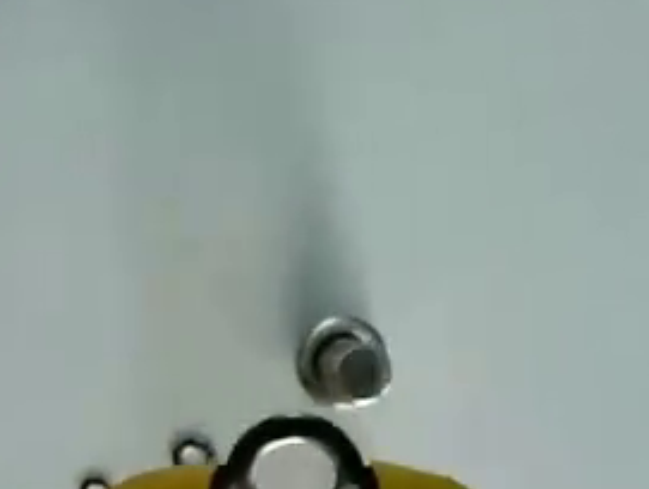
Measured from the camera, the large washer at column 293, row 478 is 19.7 centimetres away.
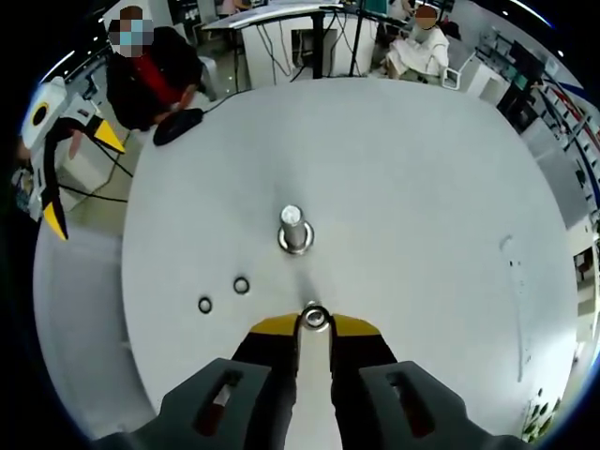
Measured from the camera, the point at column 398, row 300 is 18.6 centimetres away.
